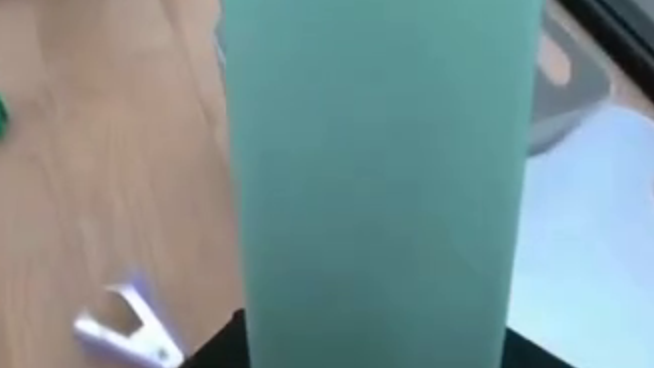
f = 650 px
Operator: Looking at this photo, what's the depth of the surface at x=449, y=65?
Robot: 0.063 m
Operator: What distance separates the surface at x=547, y=137 from the camera?
Robot: 0.347 m
Operator: From where this photo was taken, how far away is the pale green stapler seen at x=381, y=183?
Robot: 0.067 m
Operator: Depth order question: does the surface at x=575, y=143 come after the surface at x=371, y=287 going away from the camera?
Robot: yes
